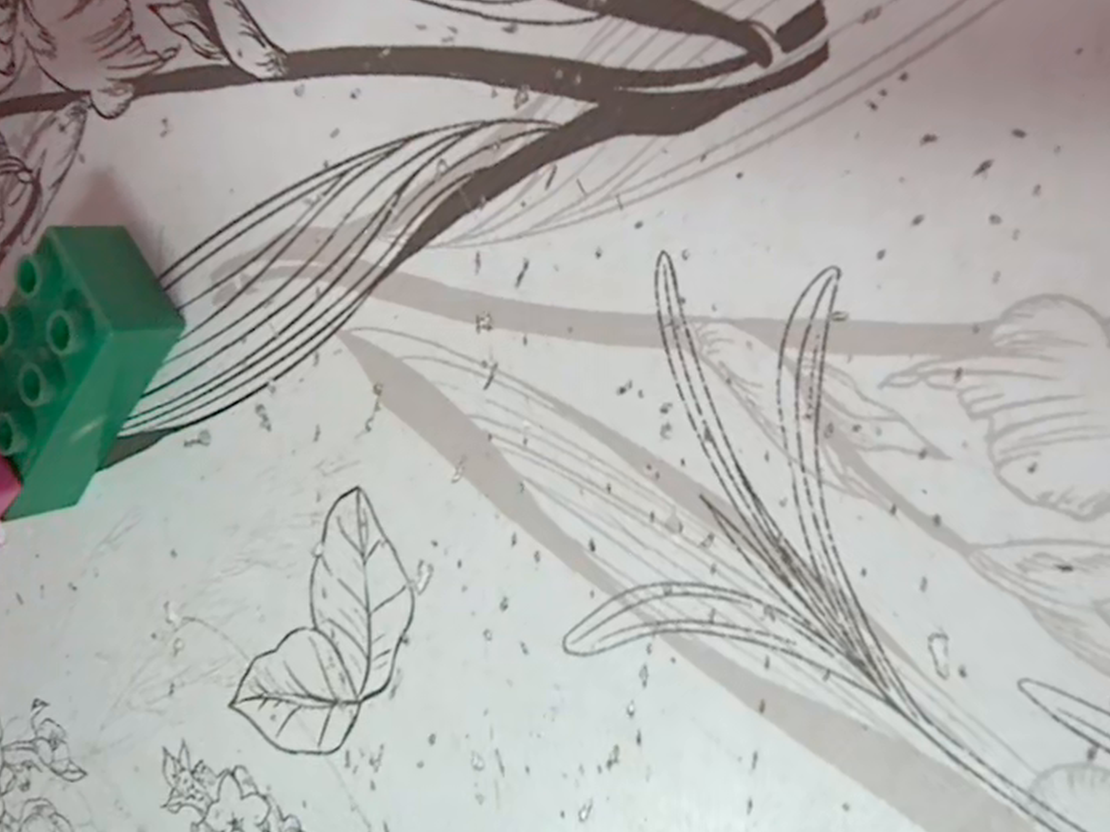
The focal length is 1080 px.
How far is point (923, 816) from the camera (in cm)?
17.1
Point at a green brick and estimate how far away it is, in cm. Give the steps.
Location: (88, 321)
Endpoints: (4, 456), (134, 244)
Size in the image = √((134 - 4)² + (456 - 244)²) = 249 px
True size ≈ 5.5 cm
Distance from the camera = focal length · true size / size in the image = 1080 · 5.5 / 249 = 23.9 cm
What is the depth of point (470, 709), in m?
0.216
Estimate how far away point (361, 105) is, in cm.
22.2
